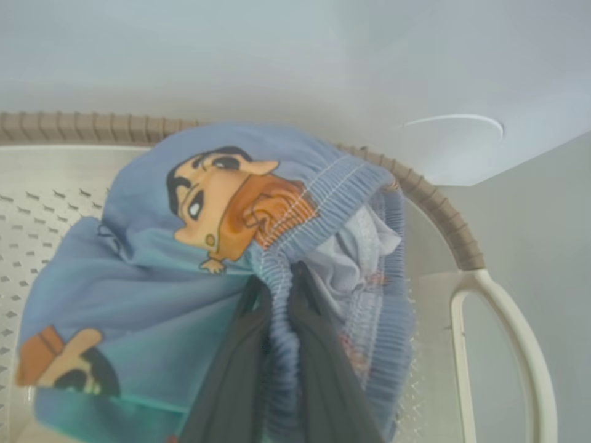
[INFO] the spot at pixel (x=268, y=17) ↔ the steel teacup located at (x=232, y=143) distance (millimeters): no steel teacup visible
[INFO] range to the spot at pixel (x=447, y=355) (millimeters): 158
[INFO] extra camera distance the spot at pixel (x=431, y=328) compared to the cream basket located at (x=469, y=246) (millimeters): 24
